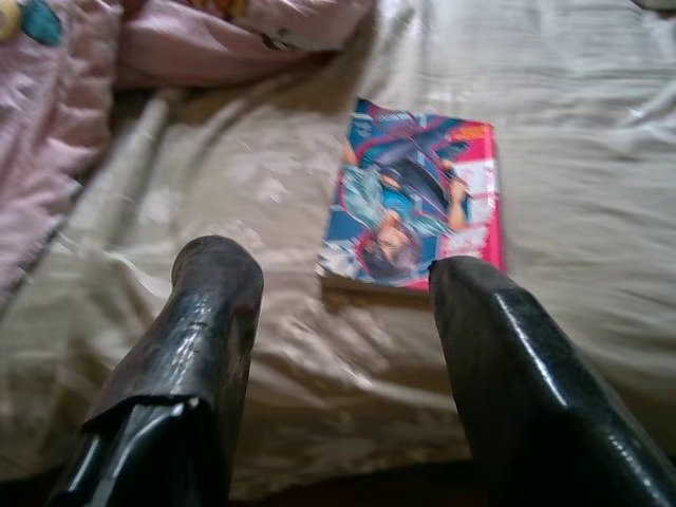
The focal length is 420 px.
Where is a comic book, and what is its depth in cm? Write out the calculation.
Location: (414, 198)
Edges: (336, 186), (500, 218)
Apparent size = √((500 - 336)² + (218 - 186)²) = 167 px
Physical size ≈ 14.0 cm
Distance from the camera = focal length · physical size / apparent size = 420 · 14.0 / 167 = 35.2 cm
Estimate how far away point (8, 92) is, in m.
0.366
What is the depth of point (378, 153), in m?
0.387
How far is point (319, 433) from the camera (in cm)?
33.0
